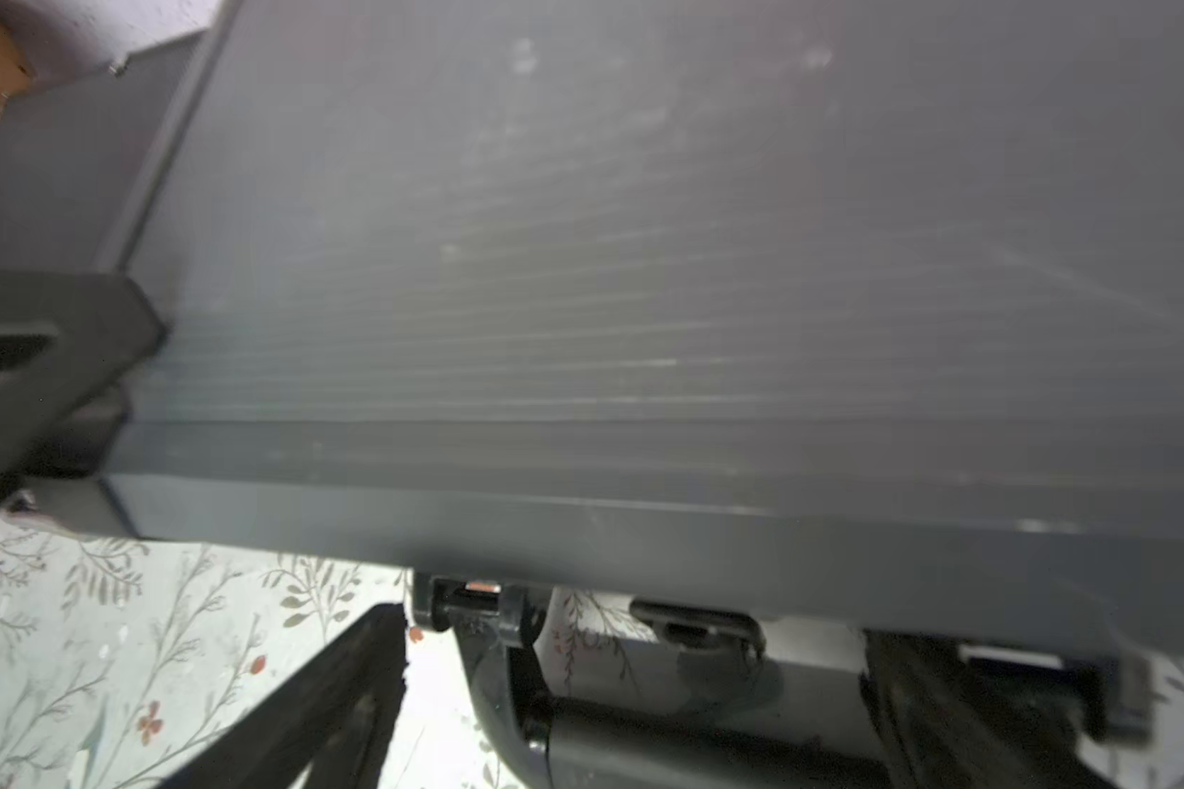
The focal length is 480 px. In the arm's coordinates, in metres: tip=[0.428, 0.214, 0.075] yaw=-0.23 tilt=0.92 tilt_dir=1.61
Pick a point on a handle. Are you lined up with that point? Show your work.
Handle: pixel (696, 728)
Spot straight below the gripper: (639, 635)
Gap right in the image ≈ 0.000 m
Gap up in the image ≈ -0.024 m
Image right, in the arm's axes = (cos(yaw), sin(yaw)) = (cos(-0.23), sin(-0.23)) = (0.974, -0.228)
Image up, in the arm's axes = (-sin(yaw), cos(yaw)) = (0.228, 0.974)
Move = gap right · image right + gap up · image up = 0.000 · (0.974, -0.228) + (-0.024) · (0.228, 0.974) = (-0.005, -0.023) m
New position = tip + move = (0.428, 0.214) + (-0.005, -0.023) = (0.423, 0.191) m
Length of the move = √((-0.005)² + (-0.023)²) = 0.024 m
Lined up (within 0.02 m)? 0.024 ≥ 0.02, so no
